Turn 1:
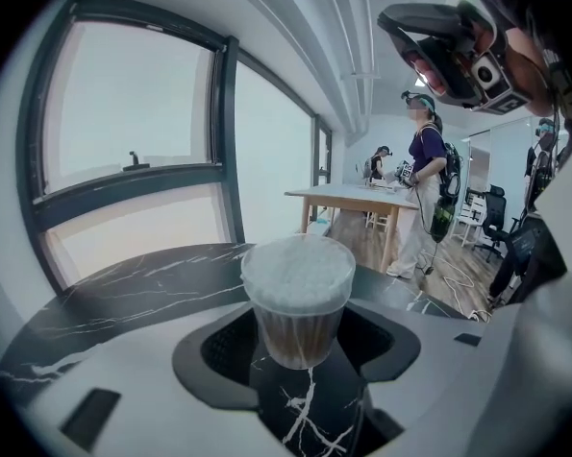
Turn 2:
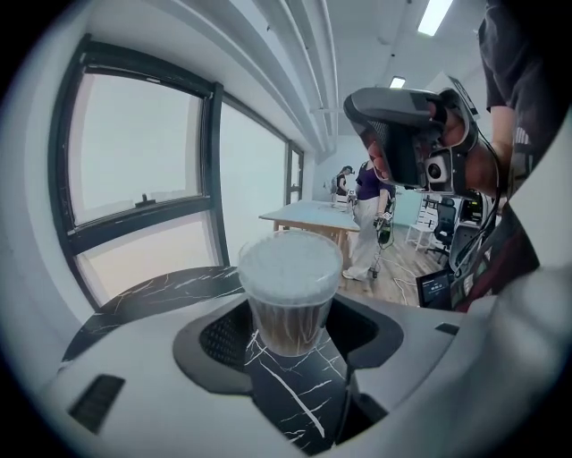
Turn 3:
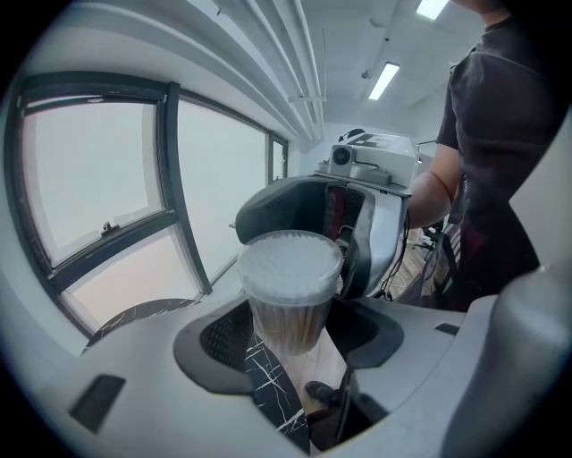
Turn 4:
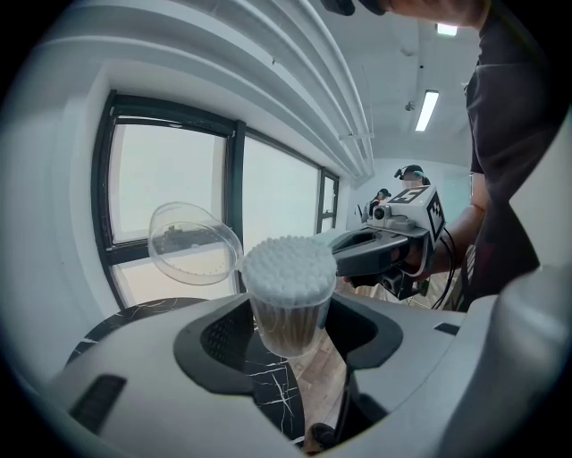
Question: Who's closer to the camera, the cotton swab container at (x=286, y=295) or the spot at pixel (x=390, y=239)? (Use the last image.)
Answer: the cotton swab container at (x=286, y=295)

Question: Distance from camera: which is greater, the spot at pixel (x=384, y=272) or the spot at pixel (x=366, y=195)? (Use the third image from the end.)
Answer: the spot at pixel (x=384, y=272)

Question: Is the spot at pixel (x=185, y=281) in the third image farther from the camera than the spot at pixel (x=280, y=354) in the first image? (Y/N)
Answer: Y

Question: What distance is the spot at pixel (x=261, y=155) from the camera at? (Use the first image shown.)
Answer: roughly 3.7ft

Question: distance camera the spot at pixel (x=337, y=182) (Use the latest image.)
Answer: roughly 9.5ft

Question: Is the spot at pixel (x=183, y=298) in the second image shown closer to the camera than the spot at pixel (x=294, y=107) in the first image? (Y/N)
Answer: Y

